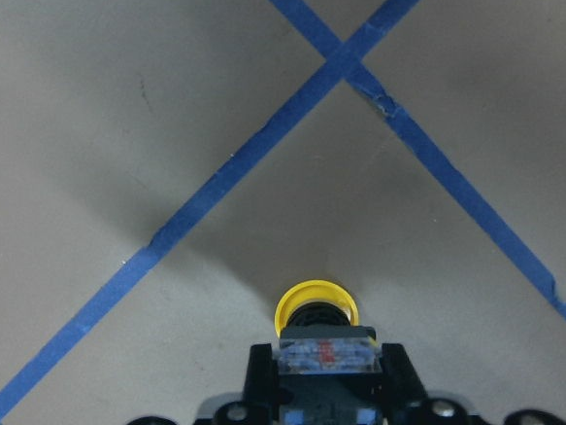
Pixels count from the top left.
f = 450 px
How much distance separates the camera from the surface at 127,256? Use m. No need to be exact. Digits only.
0.21
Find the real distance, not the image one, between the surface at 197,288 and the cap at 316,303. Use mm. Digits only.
57
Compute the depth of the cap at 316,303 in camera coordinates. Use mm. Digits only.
193
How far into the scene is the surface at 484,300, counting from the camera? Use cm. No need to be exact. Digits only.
21
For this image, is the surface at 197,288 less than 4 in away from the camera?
No
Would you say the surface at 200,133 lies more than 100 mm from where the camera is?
Yes
